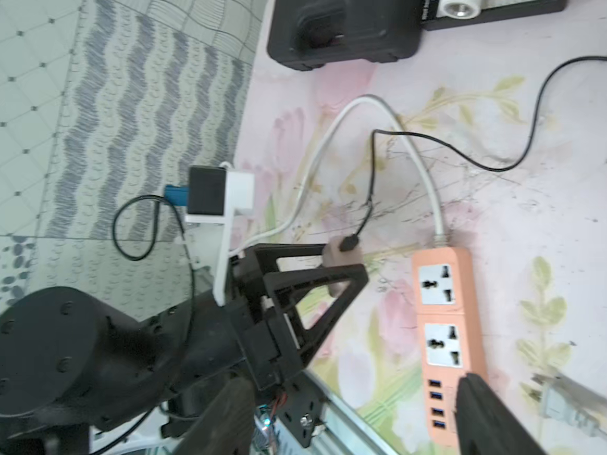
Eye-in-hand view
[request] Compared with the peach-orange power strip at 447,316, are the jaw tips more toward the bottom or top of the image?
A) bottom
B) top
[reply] A
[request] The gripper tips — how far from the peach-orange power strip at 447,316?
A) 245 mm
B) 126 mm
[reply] A
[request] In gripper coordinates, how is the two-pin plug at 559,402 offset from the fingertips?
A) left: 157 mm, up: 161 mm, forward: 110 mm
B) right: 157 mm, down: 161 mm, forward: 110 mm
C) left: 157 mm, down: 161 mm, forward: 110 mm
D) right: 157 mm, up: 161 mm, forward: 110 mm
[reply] B
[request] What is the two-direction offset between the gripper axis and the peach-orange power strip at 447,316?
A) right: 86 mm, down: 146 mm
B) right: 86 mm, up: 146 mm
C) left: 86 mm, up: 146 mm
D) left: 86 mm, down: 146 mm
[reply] A
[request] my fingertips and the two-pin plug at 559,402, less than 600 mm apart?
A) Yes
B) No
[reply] A
